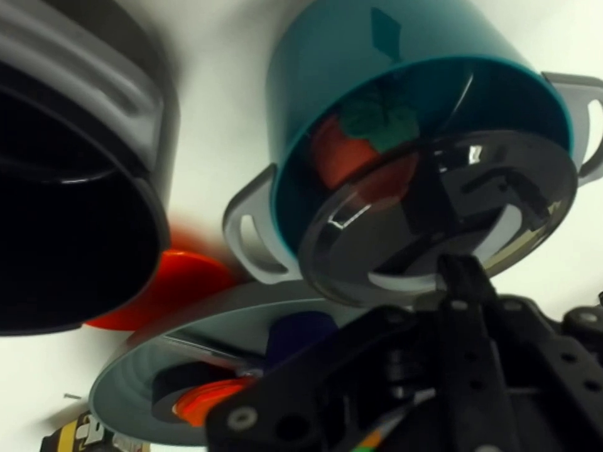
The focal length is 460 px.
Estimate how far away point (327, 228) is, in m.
0.158
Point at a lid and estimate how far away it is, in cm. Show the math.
Pixel: (467, 193)
Opposite edges: (299, 261), (574, 166)
Size in pixels = √((574 - 299)² + (261 - 166)²) = 291 px
Physical size ≈ 10.4 cm
Depth = focal length × physical size / size in pixels = 460 × 10.4 / 291 = 16.4 cm
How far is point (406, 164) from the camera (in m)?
0.145
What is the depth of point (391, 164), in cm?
14.4
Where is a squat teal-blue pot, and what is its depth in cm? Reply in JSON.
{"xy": [426, 44], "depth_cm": 14.1}
